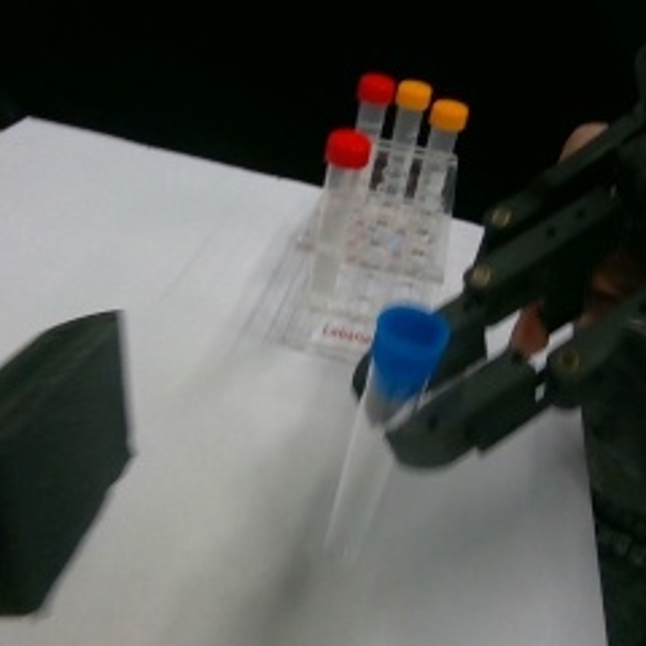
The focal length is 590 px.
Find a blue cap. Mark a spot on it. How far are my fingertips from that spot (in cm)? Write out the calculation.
Where the fingertips would meet: pixel (361, 362), depth ≈ 11.4 cm
Blue cap: pixel (413, 329), depth ≈ 14.5 cm
Ahead = object depth - fingertip depth = 14.5 - 11.4 = 3.1 cm
Right of the fingertips ≈ 1.5 cm
Down from the fingertips ≈ -0.6 cm
Total distance = sqrt(ahead^2 + right^2 + down^2) = sqrt(3.1^2 + 1.5^2 + (-0.6)^2) = 3.5 cm
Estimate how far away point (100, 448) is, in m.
0.09
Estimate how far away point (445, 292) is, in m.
0.41
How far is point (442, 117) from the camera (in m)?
0.35
